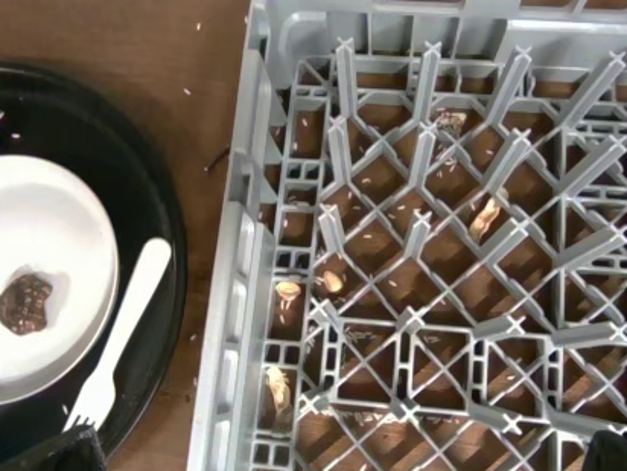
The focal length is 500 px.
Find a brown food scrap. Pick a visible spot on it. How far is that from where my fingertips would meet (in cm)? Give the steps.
Where the fingertips would meet: at (335, 455), depth ≈ 9.5 cm
Brown food scrap: at (22, 304), depth ≈ 35.6 cm
Forward = object depth − fingertip depth = 35.6 − 9.5 = 26.1 cm
Right of the fingertips ≈ -22.8 cm
Down from the fingertips ≈ -1.3 cm
Distance = √(forward² + right² + down²) = √(26.1² + (-22.8)² + (-1.3)²) = 34.7 cm
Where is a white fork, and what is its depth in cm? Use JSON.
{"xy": [95, 398], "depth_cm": 35.0}
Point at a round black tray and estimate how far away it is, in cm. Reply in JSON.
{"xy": [61, 127], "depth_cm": 40.1}
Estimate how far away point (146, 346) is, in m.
0.356
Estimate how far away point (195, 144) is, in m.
0.395
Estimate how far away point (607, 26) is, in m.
0.332
